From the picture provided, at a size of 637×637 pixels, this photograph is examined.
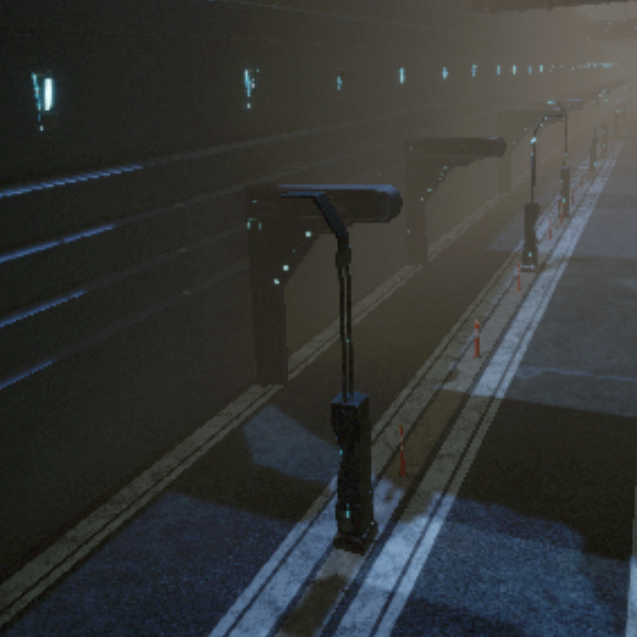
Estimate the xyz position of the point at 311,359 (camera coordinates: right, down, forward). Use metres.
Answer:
(-0.23, 1.00, 19.55)

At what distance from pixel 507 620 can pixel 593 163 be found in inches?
1818

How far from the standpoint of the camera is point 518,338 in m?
20.5

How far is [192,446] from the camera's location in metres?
15.2

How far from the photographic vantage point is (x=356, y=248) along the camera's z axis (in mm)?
23987

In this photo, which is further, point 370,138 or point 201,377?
point 370,138

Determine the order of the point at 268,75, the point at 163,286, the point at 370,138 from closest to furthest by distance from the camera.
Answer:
1. the point at 163,286
2. the point at 268,75
3. the point at 370,138

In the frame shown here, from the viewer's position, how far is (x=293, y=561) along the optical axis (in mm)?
11622

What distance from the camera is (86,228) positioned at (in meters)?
12.1

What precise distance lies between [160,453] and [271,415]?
2.69 m

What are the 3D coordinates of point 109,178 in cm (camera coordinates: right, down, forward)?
(-369, -248, 1226)

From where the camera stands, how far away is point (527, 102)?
5186cm

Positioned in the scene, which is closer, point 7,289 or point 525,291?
point 7,289

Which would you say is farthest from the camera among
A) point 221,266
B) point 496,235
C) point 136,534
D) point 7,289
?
point 496,235

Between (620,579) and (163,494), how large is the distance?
7.65 meters

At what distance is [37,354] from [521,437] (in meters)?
9.53

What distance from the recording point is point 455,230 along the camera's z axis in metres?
34.3

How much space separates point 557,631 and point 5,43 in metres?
11.3

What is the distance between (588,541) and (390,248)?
1650cm

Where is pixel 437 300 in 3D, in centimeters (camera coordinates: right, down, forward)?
(388, -70, 2406)

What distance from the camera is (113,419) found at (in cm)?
1348

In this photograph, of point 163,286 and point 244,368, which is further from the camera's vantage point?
point 244,368

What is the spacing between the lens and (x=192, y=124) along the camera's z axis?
14697mm
